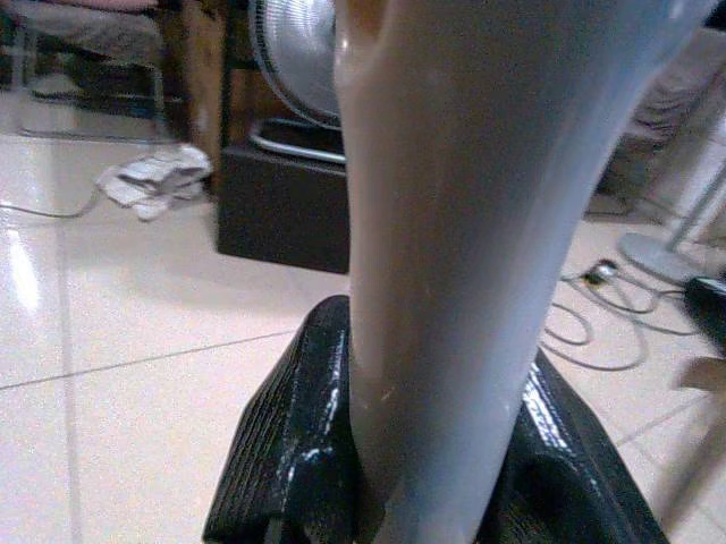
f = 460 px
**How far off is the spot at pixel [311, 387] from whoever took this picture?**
I'd say 5.9 cm.

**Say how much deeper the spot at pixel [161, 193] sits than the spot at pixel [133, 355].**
Around 39.0 cm, I think.

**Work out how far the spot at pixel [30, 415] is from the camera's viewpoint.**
Approximately 74.9 cm.

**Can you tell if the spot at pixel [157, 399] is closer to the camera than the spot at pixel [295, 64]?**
Yes

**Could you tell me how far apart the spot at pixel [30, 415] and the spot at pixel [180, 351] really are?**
25.4 cm

